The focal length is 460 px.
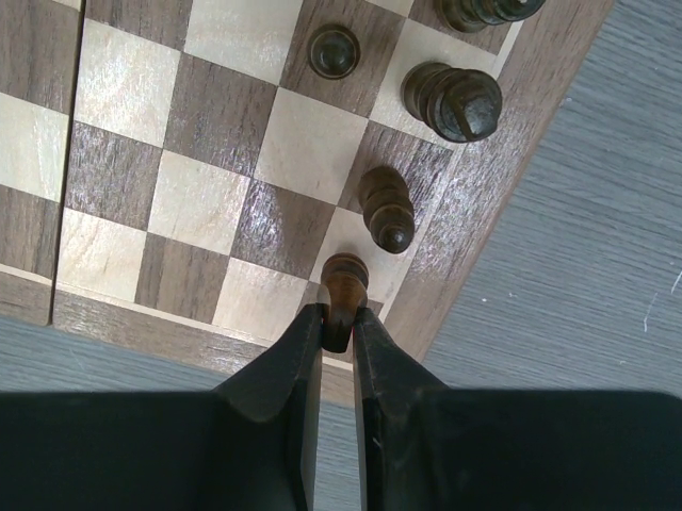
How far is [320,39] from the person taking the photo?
0.384 ft

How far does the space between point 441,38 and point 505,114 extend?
0.031 meters

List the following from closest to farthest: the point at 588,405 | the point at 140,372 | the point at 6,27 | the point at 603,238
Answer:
the point at 588,405 → the point at 6,27 → the point at 603,238 → the point at 140,372

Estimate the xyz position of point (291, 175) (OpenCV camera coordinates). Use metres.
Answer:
(-0.016, -0.027, 0.153)

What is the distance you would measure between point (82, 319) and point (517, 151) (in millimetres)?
170

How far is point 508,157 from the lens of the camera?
152 mm

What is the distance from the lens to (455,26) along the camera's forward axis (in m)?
0.133

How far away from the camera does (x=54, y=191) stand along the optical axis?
0.510 feet

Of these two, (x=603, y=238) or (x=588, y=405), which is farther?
(x=603, y=238)

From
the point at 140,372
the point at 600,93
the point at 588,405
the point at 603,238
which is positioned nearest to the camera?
the point at 588,405

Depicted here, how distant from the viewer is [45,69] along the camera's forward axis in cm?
13.9

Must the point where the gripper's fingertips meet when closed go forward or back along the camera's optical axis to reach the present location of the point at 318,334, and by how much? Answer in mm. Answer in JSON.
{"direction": "back", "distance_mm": 30}

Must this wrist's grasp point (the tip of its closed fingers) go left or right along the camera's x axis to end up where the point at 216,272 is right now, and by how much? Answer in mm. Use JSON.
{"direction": "left", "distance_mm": 44}

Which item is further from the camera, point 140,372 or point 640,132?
point 140,372

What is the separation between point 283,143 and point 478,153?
0.209 feet

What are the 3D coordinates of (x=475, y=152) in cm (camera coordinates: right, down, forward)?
(4.4, -3.4, 15.1)

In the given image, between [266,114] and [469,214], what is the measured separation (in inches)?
2.99

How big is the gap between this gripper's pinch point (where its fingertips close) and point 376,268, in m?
0.029

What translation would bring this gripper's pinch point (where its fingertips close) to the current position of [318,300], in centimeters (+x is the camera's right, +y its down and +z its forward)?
(-0.7, -0.3, 1.8)

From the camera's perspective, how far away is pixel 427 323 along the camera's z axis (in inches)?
7.04

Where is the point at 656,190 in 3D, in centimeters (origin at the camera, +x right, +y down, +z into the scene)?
(12.6, -2.6, 18.2)

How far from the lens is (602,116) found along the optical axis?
17.0cm

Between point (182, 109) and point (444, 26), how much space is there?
3.28 inches

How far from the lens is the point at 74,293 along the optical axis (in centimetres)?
17.2

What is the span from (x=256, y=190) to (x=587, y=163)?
0.127 metres

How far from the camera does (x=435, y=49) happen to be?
138 mm
